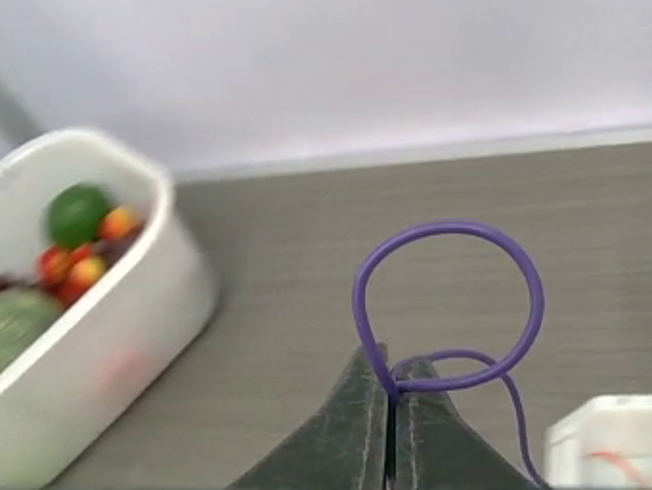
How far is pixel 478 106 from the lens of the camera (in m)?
0.773

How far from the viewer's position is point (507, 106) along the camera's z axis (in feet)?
2.503

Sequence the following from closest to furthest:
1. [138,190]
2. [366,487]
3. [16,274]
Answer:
[366,487]
[138,190]
[16,274]

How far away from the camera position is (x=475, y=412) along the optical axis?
1.945 ft

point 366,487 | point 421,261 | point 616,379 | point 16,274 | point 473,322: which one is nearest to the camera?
point 366,487

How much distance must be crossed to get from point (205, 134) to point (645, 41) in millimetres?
509

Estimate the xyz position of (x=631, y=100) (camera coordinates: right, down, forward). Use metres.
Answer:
(0.301, -0.142, 0.714)

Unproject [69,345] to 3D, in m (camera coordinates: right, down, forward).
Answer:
(-0.210, 0.084, 0.641)

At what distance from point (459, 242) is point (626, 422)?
0.903ft

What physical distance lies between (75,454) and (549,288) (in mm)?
462

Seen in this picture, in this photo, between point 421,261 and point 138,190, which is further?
point 138,190

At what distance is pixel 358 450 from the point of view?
0.094 meters

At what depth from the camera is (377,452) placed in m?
0.095

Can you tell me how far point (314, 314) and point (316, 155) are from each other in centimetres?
23.4

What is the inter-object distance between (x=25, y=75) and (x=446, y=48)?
0.507m

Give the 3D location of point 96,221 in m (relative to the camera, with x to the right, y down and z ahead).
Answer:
(-0.243, -0.025, 0.831)

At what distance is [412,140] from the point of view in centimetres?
83.9

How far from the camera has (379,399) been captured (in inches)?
4.53

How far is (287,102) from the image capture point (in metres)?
0.844

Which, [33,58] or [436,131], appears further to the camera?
[33,58]

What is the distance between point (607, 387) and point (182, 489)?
1.218 ft

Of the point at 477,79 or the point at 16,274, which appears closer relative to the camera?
the point at 477,79

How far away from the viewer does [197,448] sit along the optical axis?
2.229 ft
